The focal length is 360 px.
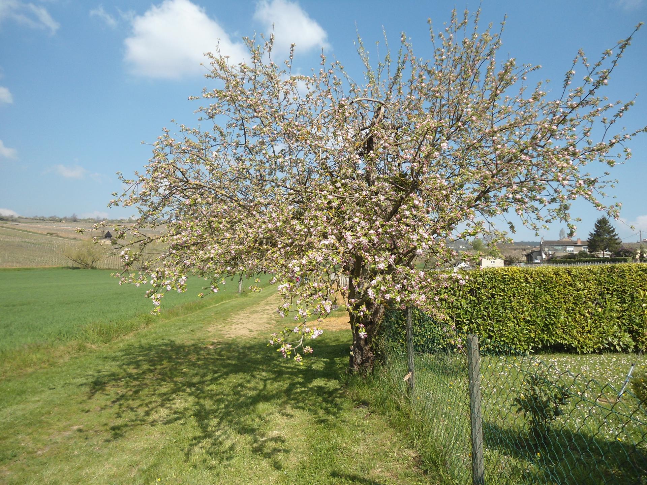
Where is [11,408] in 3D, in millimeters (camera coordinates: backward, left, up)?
(-8164, 7078, -3755)

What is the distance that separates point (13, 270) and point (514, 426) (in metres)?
71.7

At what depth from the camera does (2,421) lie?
24.6ft

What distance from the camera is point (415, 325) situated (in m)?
6.71

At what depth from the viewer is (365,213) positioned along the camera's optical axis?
21.3 ft

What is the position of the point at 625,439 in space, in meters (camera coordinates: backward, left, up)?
(-4.90, -4.11, -2.68)

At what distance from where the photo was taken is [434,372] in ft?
17.6

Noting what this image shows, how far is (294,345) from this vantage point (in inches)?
489

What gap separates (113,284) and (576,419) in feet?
152

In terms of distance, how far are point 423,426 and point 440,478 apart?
1.00m

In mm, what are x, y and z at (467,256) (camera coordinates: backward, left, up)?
(-6160, -2459, -239)

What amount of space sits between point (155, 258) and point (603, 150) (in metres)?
9.08

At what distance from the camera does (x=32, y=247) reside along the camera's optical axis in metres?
73.8

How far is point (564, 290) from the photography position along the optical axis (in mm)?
10352

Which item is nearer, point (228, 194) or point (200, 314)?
point (228, 194)

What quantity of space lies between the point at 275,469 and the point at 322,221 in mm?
3895

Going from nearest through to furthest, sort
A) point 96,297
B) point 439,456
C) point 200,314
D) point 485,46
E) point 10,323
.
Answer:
point 439,456, point 485,46, point 10,323, point 200,314, point 96,297

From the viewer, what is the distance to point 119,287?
3828 cm

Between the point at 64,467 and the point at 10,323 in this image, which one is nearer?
the point at 64,467

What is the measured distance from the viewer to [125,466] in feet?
19.2

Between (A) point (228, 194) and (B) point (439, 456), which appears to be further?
(A) point (228, 194)

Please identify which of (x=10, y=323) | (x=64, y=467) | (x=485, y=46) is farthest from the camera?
(x=10, y=323)

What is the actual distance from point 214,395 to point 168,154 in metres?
5.84
